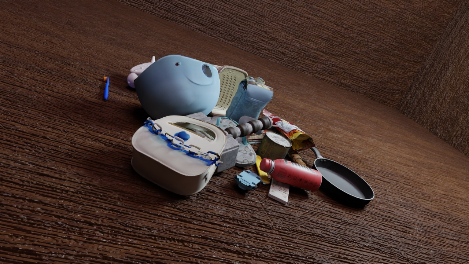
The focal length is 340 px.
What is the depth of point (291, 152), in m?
1.145
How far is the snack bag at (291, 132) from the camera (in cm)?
117.7
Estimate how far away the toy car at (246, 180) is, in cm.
84.8
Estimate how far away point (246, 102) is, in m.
1.108
